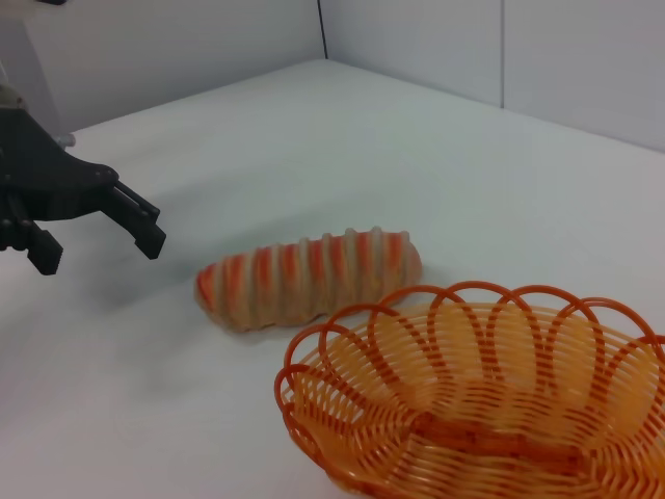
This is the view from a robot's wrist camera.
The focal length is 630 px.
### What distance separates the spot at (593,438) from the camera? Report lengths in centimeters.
~29.7 cm.

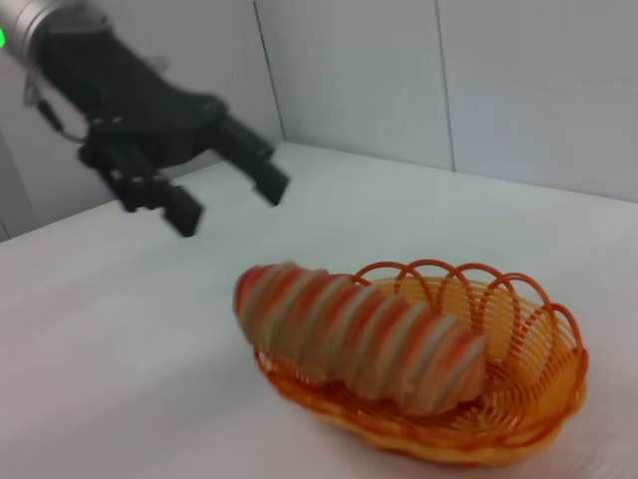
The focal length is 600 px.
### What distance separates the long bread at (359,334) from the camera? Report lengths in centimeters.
~32.7 cm.

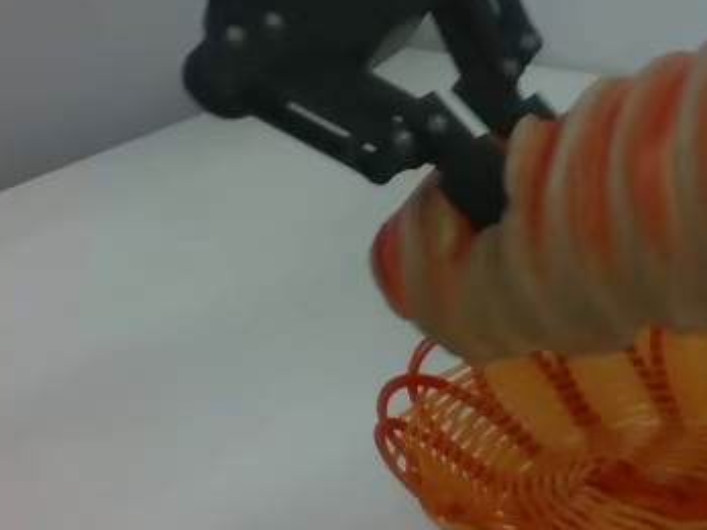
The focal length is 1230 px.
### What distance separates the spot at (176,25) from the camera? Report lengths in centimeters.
~97.9 cm.

